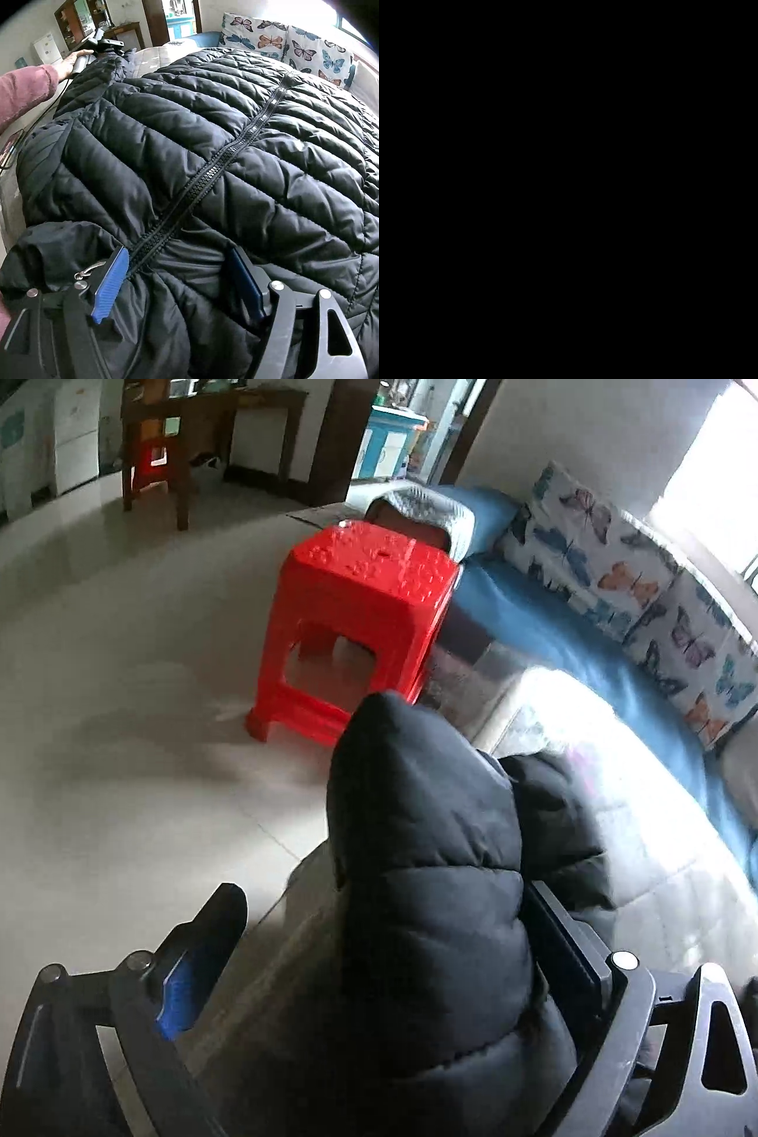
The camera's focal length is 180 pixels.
Looking at the black puffer jacket near (235, 152) and the spot at pixel (295, 113), the camera sits closer to the black puffer jacket near (235, 152).
The camera is separated from the spot at pixel (309, 237) by 0.096 meters.
When the spot at pixel (293, 293) and the spot at pixel (266, 260) are compared by camera distance, the farther is the spot at pixel (266, 260).
